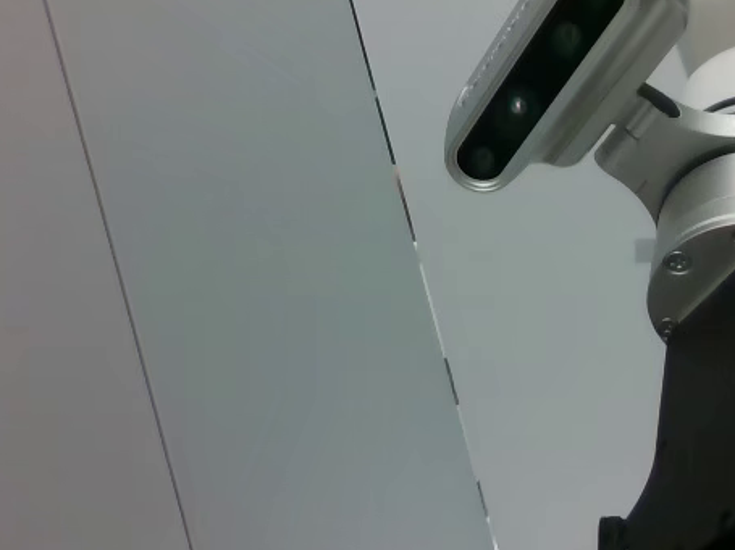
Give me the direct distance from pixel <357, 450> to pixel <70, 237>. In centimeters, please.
30 cm
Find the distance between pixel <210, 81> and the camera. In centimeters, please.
66 cm
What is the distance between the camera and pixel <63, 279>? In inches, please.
20 in
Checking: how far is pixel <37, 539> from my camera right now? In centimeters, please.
45 cm
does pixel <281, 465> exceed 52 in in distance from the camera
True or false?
false
